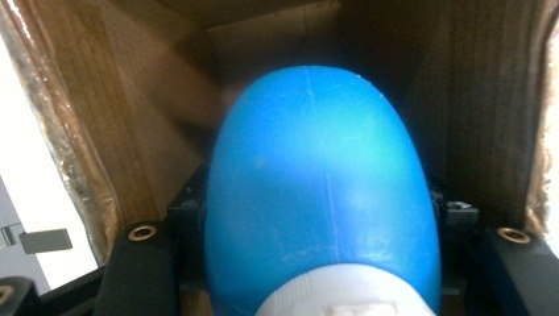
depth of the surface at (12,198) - 25.6 centimetres
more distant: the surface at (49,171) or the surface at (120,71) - the surface at (49,171)
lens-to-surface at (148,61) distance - 9.4 centimetres
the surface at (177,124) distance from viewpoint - 11.2 centimetres
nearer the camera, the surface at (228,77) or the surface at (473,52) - the surface at (473,52)
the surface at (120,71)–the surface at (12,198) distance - 27.2 centimetres
